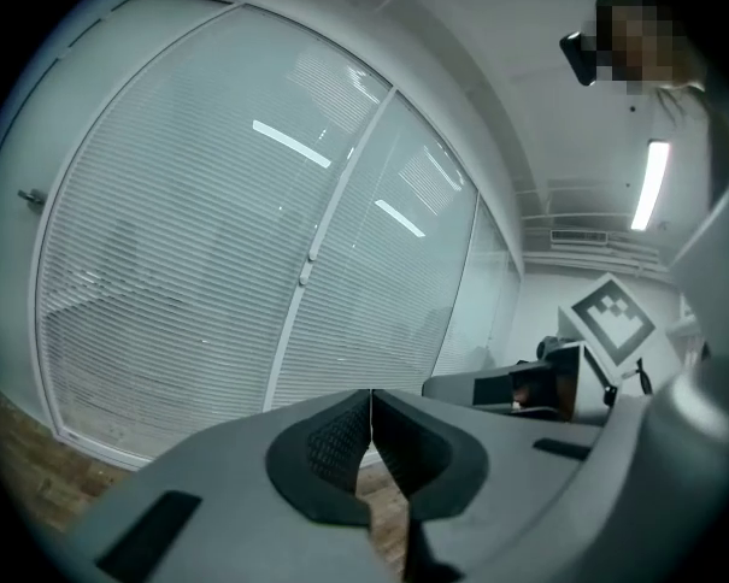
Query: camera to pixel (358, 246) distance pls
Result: Estimated at 0.852 m.
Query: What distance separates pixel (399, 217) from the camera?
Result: Its depth is about 0.967 m.
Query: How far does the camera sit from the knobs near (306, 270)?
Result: That's 0.699 m.
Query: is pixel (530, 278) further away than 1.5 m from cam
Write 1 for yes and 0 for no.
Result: 1
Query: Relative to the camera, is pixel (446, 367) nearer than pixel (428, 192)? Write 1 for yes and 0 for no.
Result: 0
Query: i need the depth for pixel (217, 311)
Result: About 0.552 m.
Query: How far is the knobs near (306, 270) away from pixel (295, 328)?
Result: Around 0.245 m, point to point.
